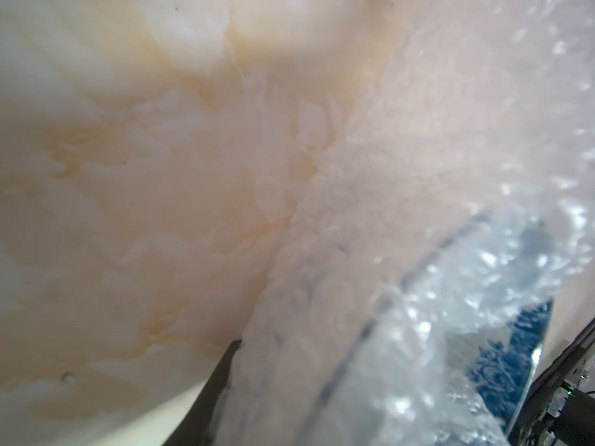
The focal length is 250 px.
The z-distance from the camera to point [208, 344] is 91mm.
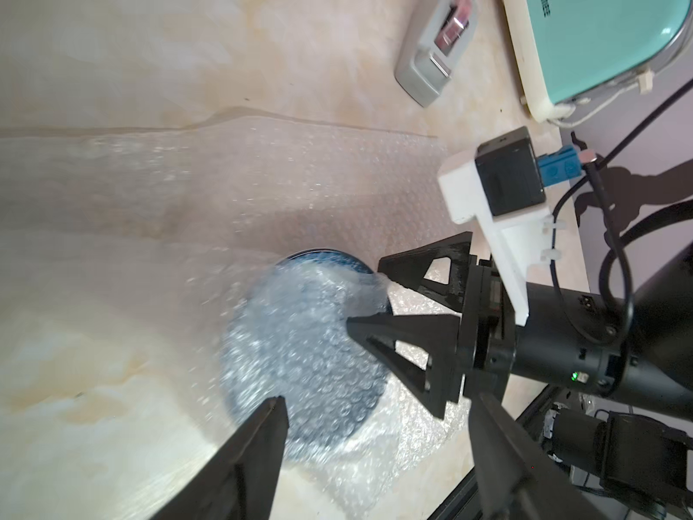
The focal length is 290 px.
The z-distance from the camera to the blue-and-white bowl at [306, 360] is 182mm.
